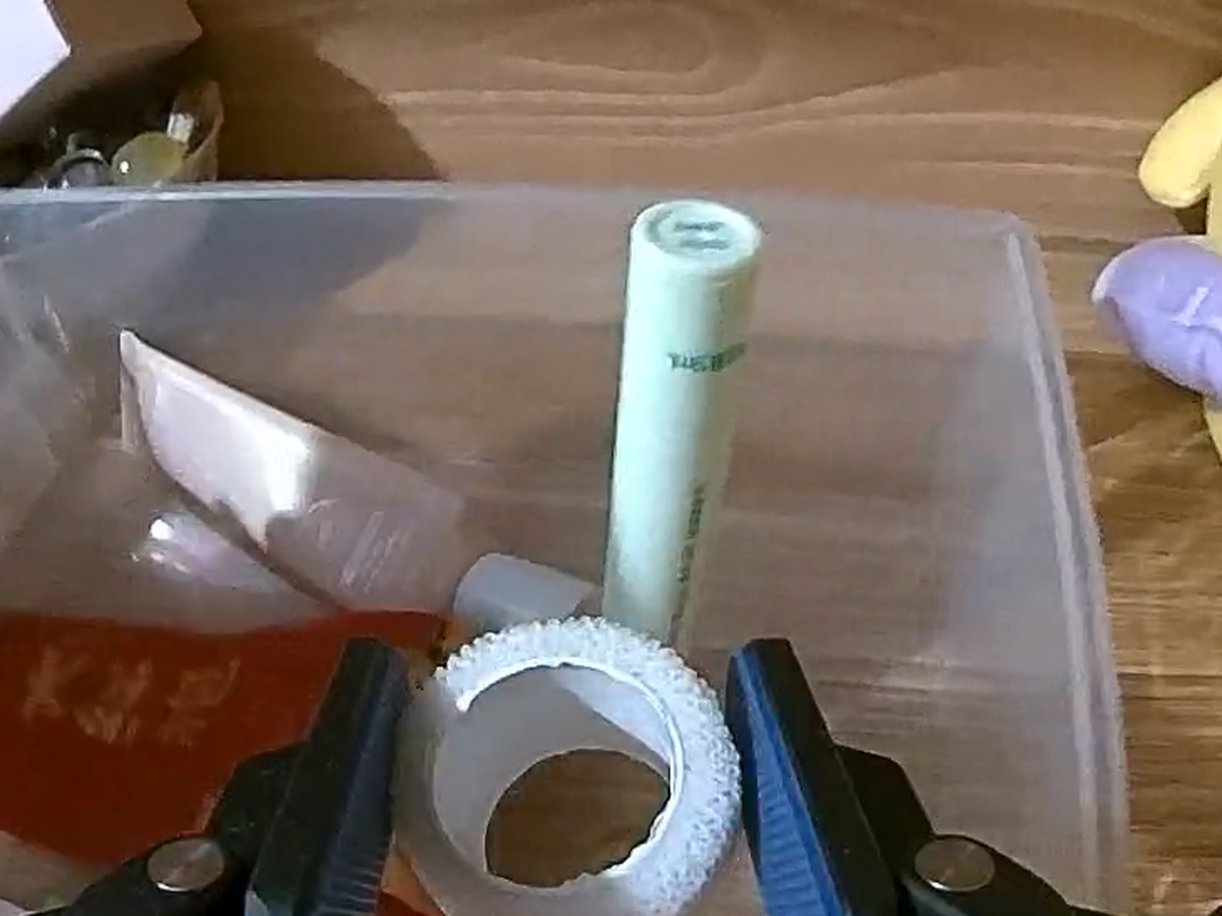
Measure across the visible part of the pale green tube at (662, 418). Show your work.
Real span ≈ 1.4 cm
Edge pixels: (616, 412), (732, 429)
Span in pixels = √((732 - 616)² + (429 - 412)²) = 117 px
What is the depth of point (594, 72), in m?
0.30
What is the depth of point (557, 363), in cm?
22.5
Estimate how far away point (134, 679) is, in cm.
19.5
